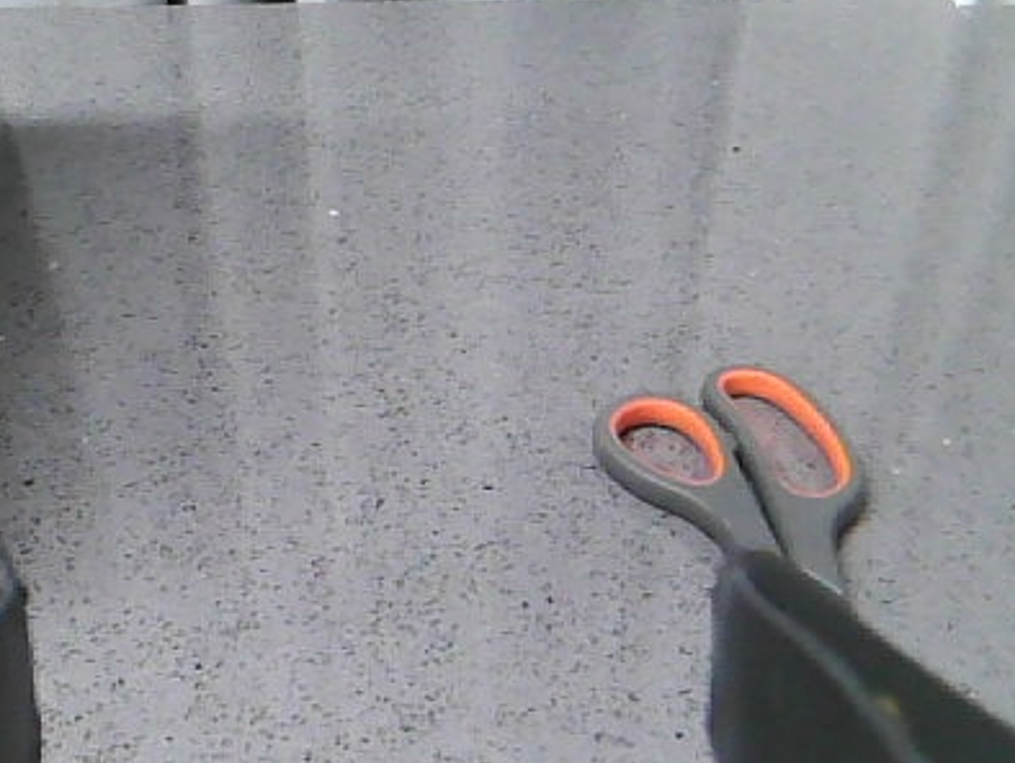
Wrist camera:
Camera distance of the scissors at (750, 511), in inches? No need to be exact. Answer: It's 15 inches away.
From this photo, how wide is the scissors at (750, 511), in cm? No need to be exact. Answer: About 8 centimetres, judging by the image.
